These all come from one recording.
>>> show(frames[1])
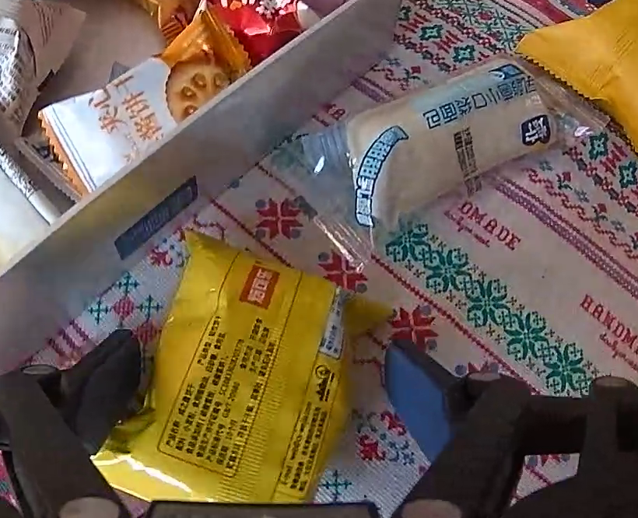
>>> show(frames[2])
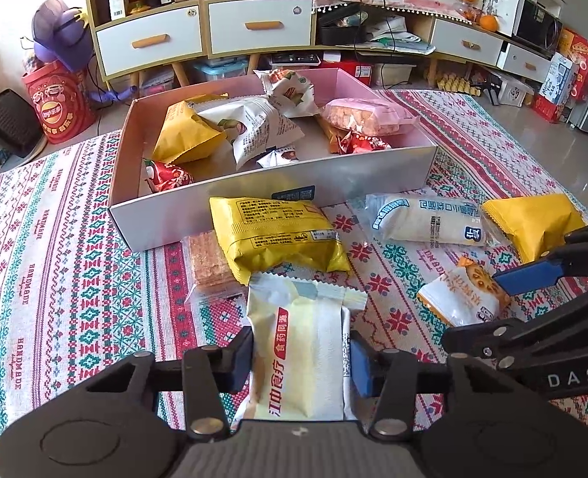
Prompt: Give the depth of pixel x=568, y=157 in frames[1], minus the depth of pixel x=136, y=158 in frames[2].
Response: -5.7 centimeters

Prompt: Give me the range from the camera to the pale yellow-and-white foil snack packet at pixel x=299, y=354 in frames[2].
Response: 14.1 centimeters

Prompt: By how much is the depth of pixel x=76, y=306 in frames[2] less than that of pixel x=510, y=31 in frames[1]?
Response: 6.9 centimeters

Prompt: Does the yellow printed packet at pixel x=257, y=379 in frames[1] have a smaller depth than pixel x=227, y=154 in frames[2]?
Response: yes

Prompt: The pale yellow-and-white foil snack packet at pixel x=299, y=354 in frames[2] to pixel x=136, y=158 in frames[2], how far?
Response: 24.5 centimeters

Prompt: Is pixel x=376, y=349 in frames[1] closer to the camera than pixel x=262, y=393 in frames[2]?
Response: no

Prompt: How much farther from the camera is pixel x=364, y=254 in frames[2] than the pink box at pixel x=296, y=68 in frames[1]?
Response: 3.2 centimeters

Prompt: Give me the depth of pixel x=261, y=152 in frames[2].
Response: 27.5 centimeters

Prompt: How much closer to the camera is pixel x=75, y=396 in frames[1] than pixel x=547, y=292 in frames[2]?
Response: 8.9 centimeters

